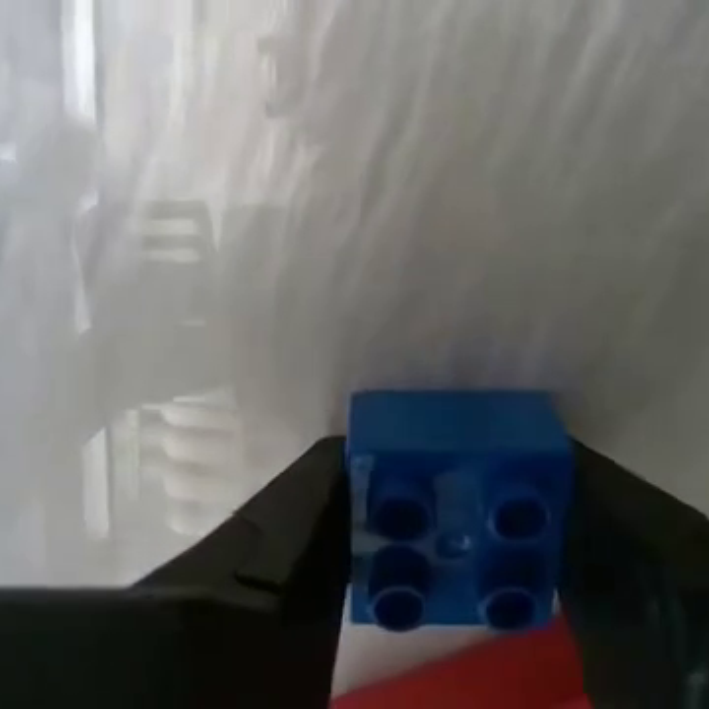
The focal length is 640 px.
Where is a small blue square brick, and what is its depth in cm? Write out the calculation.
Position in the image: (461, 453)
Edge pixels: (459, 392), (459, 623)
Apparent size = 623 − 392 = 231 px
Real size ≈ 3.4 cm
Distance = focal length × real size ÷ apparent size = 640 × 3.4 ÷ 231 = 9.4 cm
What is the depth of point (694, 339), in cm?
10.3
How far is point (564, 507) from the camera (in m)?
0.09
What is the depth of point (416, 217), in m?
0.10
